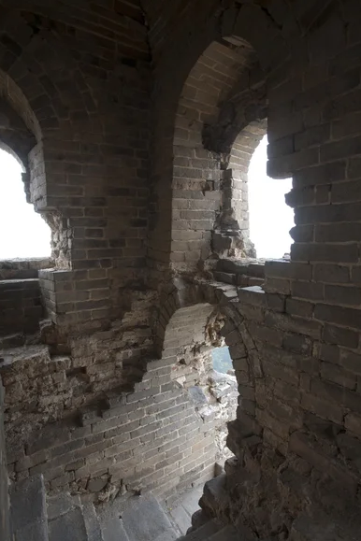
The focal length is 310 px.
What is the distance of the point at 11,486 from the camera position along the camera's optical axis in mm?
2138

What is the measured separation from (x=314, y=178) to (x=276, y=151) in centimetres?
43

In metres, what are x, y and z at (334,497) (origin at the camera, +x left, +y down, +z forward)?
(-1.00, 1.48, 2.03)

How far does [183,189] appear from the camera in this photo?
3783 millimetres

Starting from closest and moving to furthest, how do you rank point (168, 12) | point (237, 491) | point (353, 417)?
point (353, 417) → point (237, 491) → point (168, 12)

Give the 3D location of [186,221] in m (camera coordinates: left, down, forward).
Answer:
(-0.07, -0.60, 3.82)

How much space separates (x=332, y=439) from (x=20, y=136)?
482 centimetres

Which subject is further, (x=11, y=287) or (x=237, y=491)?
(x=11, y=287)

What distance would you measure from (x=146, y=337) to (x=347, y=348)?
298 centimetres

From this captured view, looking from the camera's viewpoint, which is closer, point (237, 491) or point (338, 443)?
point (338, 443)

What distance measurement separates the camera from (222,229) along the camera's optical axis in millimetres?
3999

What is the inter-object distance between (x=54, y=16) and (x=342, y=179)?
12.1 feet

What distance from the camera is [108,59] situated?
151 inches

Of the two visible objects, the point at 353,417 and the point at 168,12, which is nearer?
the point at 353,417

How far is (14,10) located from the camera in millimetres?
3313

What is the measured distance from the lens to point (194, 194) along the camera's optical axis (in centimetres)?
385

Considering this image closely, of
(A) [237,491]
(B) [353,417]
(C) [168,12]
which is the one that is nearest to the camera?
(B) [353,417]

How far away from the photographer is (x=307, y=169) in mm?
2213

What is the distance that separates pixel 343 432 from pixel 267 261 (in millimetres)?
1319

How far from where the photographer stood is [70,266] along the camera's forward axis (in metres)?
3.97

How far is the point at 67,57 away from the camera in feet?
11.8

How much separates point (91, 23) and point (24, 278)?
3346 mm

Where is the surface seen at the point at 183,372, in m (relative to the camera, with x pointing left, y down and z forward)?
(-0.05, 1.59, 4.85)
